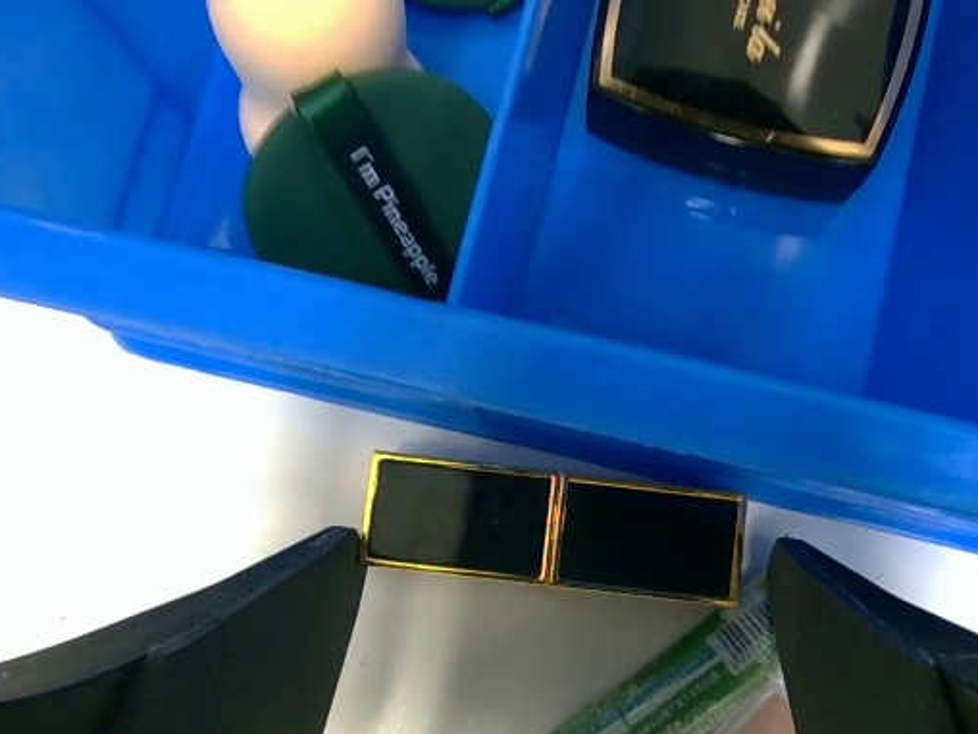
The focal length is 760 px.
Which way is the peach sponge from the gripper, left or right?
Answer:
left
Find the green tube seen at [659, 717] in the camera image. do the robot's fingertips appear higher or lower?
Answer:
higher
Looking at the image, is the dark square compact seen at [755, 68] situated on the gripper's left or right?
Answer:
right
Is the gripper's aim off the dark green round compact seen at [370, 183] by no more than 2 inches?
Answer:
no
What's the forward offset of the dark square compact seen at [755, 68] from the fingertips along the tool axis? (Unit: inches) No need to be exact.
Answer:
about 3 inches
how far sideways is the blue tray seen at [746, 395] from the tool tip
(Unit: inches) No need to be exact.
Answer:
right: 1 inch
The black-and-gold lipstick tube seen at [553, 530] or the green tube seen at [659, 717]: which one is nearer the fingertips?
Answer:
the black-and-gold lipstick tube
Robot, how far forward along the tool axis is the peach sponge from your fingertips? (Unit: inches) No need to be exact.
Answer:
about 2 inches
